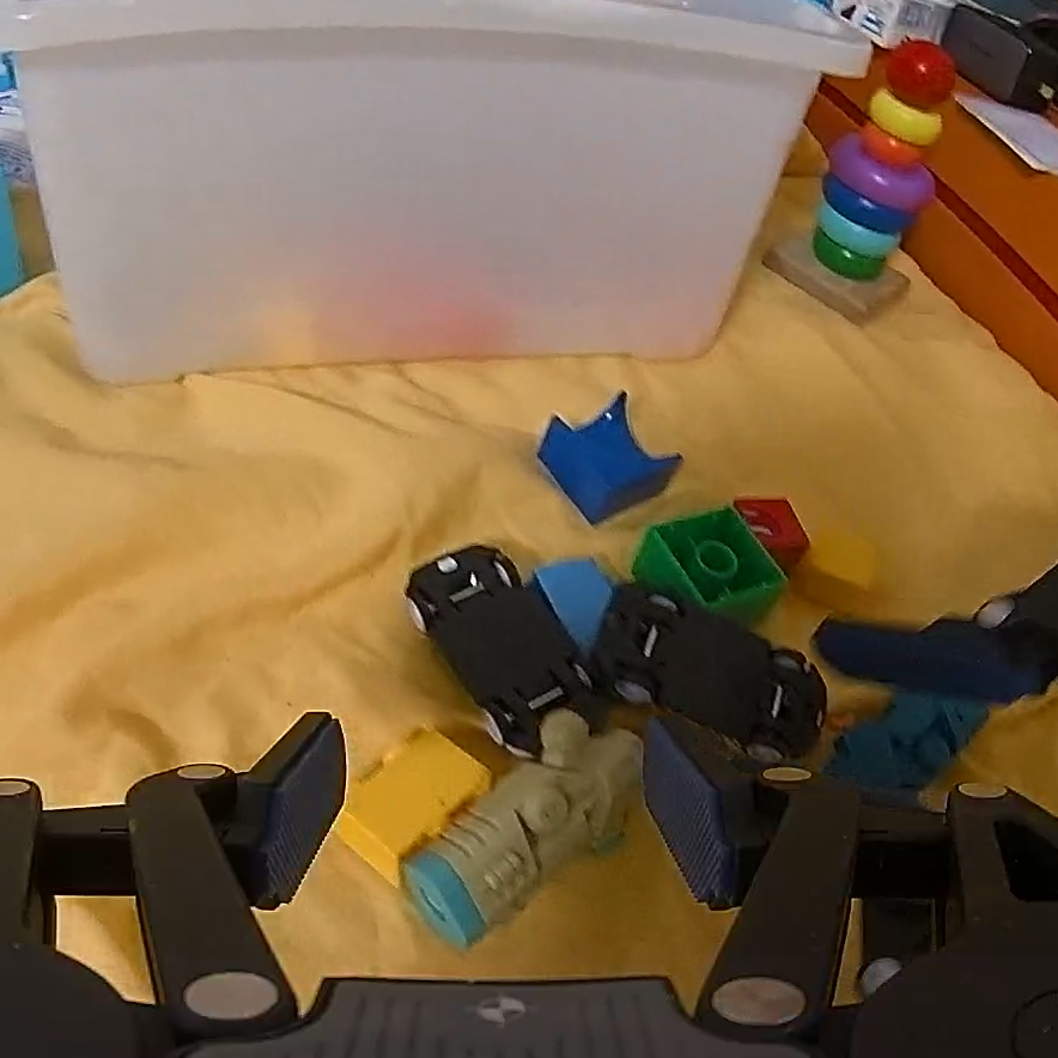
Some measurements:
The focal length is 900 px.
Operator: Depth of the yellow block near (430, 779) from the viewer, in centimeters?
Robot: 19.7 cm
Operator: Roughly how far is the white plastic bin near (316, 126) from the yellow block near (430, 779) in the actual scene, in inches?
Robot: 7.0 in
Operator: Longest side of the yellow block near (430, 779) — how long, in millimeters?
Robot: 34 mm
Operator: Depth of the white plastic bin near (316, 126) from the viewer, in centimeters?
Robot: 23.1 cm
